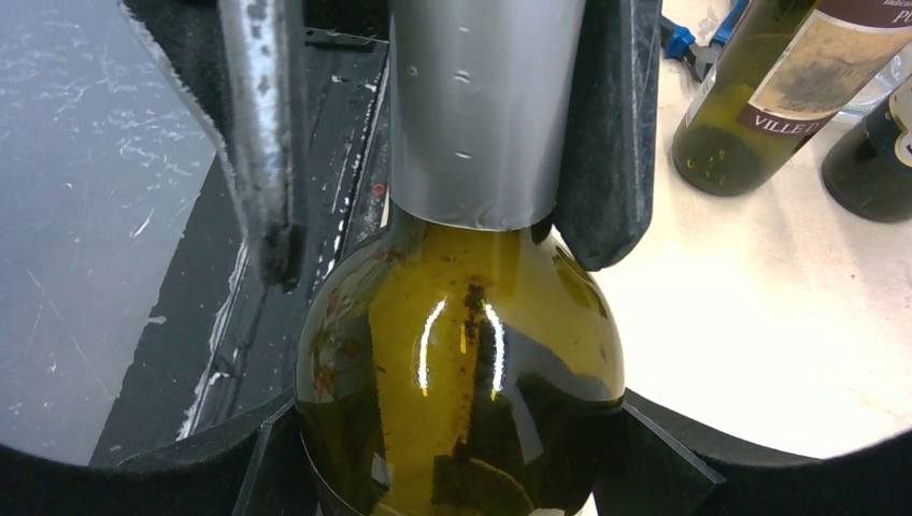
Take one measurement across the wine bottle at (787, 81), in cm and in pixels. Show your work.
True size ≈ 7.3 cm
Endpoints: (736, 29), (827, 121)
Apparent size = √((827 − 736)² + (121 − 29)²) = 129 px
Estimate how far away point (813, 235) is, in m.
0.327
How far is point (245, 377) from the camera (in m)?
0.288
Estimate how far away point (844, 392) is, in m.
0.281
